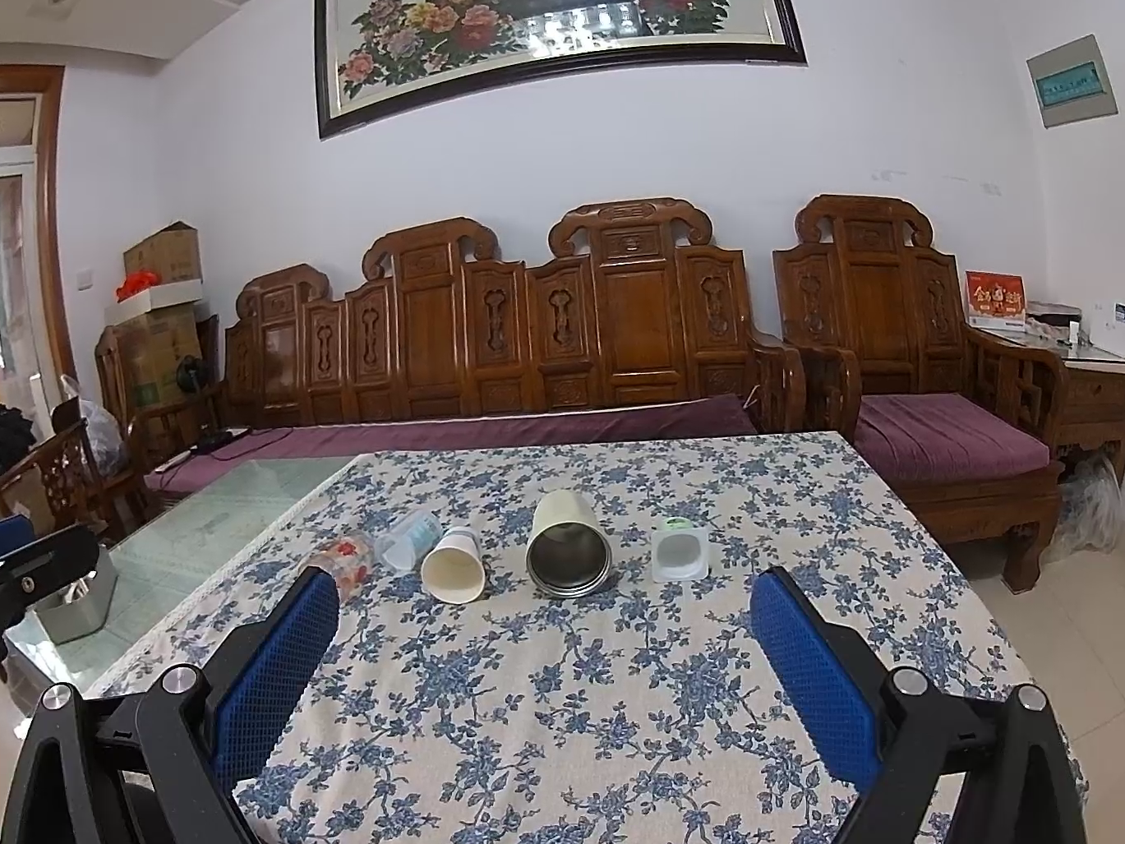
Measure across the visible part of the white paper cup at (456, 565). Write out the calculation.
Real span ≈ 6.7 cm
Edges: (421, 565), (482, 565)
Apparent span = 482 - 421 = 61 px
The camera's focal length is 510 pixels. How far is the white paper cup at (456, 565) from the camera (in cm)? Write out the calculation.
Depth = focal length * real span / apparent span = 510 * 6.7 / 61 = 56.0 cm
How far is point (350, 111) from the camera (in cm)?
156.3
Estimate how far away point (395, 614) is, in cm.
52.5
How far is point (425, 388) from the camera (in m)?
1.715
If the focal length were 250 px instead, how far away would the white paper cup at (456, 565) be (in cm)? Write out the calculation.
Depth = focal length * real span / apparent span = 250 * 6.7 / 61 = 27.5 cm
